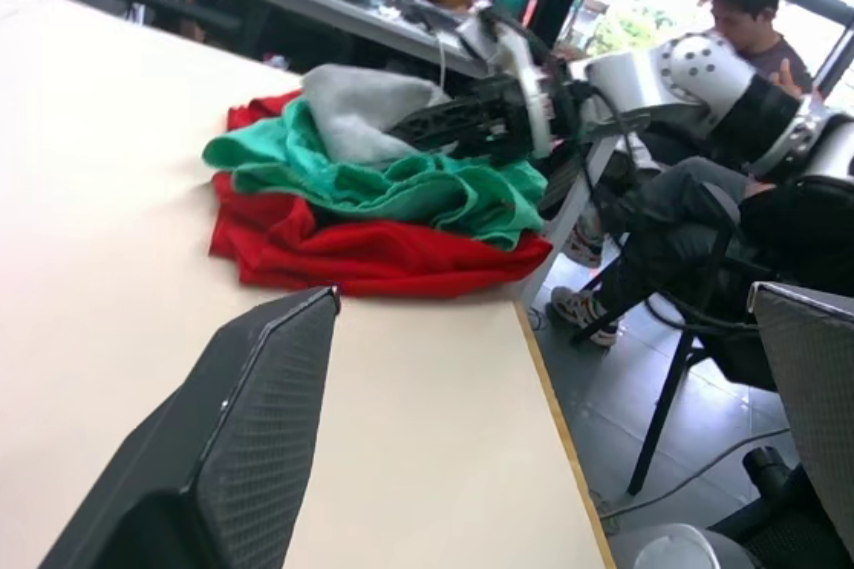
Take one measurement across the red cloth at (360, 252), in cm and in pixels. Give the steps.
Physical size ≈ 17.4 cm
Endpoints: (217, 224), (506, 282)
Apparent size = √((506 − 217)² + (282 − 224)²) = 295 px
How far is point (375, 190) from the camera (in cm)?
36.7
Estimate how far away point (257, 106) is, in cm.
46.8
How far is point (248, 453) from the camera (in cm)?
6.6
